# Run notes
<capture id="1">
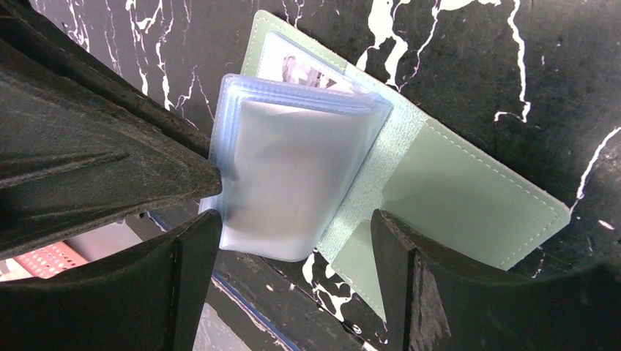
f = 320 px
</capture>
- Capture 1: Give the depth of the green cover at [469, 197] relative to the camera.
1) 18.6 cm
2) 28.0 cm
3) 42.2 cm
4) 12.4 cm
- 4
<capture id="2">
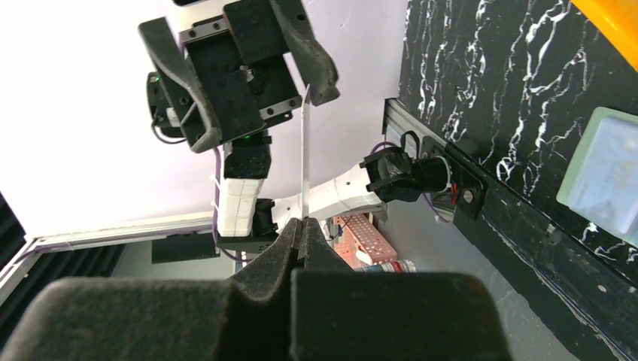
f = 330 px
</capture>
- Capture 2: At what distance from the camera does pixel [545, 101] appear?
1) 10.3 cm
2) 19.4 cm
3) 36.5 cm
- 3
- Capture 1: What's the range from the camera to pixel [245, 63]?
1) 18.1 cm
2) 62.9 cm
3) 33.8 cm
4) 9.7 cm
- 1
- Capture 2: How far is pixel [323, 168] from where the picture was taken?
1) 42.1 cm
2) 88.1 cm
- 2
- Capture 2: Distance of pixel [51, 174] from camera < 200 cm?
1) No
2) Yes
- 2
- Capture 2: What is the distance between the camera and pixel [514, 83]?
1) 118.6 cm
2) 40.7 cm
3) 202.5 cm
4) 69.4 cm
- 2
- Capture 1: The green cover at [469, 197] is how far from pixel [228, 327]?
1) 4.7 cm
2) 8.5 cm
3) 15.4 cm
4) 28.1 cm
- 4
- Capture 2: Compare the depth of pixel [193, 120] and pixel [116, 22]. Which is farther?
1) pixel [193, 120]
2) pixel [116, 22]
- 2
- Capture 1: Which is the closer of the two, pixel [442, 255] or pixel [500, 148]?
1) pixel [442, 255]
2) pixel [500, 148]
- 1
